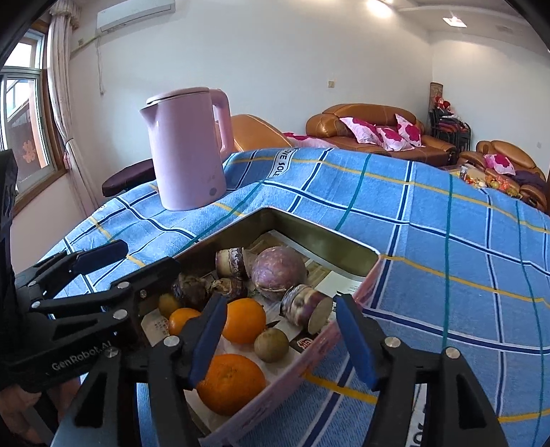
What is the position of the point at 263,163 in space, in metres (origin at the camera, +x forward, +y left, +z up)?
(0.429, 0.023, 0.120)

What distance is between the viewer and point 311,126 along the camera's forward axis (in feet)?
7.506

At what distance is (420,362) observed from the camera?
5.8 centimetres

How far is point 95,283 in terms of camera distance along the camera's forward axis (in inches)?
8.70

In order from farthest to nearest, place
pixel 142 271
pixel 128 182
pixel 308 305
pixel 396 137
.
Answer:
pixel 396 137
pixel 128 182
pixel 308 305
pixel 142 271

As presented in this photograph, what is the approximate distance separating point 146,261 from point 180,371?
0.764 feet

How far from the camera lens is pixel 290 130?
2343 mm

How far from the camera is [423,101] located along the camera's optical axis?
9.214ft

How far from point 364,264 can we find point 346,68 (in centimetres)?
294.7

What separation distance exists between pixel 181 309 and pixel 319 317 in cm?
11.0

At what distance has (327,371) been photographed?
133mm

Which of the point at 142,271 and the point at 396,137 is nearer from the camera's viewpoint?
the point at 142,271

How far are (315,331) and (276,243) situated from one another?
0.417 ft

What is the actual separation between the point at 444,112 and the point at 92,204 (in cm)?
478.6

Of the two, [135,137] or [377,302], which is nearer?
[377,302]

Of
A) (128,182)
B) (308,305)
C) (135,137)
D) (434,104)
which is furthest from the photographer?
(434,104)

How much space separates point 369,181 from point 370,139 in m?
1.936

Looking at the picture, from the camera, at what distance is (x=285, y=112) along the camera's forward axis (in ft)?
7.293

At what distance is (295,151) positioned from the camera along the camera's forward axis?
411 mm

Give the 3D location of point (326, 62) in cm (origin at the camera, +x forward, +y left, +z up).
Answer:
(206.1, -59.4, 195.3)

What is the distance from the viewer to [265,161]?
1.406ft

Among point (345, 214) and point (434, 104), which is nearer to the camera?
point (345, 214)

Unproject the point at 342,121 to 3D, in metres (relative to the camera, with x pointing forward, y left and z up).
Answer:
(2.102, -0.717, 1.111)
